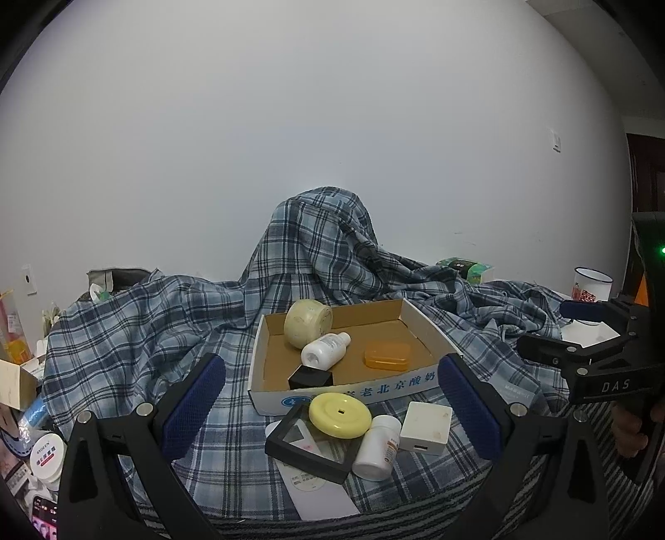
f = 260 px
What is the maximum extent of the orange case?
Around 2.3 in.
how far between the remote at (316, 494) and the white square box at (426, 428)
Around 4.4 in.
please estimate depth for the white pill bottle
Around 6.7 in.
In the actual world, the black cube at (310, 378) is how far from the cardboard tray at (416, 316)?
Around 8.0 in.
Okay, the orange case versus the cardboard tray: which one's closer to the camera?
The orange case.
